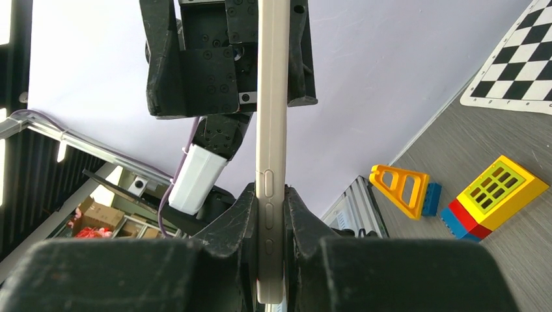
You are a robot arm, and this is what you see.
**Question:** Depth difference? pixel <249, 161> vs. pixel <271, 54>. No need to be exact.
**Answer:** around 72 cm

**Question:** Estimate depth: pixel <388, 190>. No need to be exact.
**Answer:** around 53 cm

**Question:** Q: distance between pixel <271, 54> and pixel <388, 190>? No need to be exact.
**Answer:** around 48 cm

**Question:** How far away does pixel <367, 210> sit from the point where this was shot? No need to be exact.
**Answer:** around 74 cm

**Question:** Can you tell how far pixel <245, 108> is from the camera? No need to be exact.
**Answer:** around 23 cm

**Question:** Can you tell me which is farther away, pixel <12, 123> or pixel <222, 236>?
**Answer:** pixel <12, 123>

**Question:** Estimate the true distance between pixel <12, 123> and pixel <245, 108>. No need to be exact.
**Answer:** around 83 cm

